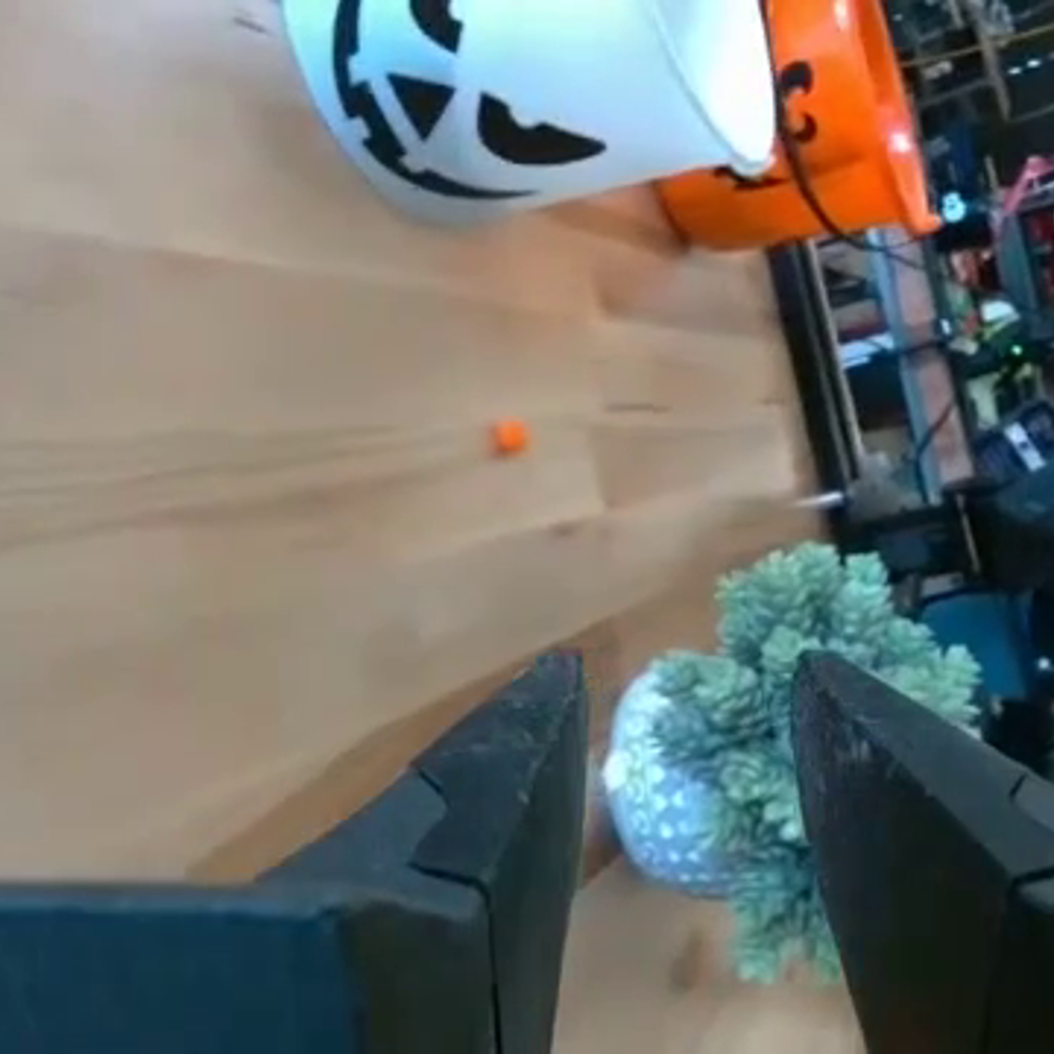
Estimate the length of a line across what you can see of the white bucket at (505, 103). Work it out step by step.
True span ≈ 16.0 cm
Edge pixels: (323, 111), (774, 111)
Span in pixels = 774 - 323 = 451 px
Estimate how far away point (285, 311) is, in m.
0.272
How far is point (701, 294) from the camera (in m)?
0.599
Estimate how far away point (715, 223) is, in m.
0.560
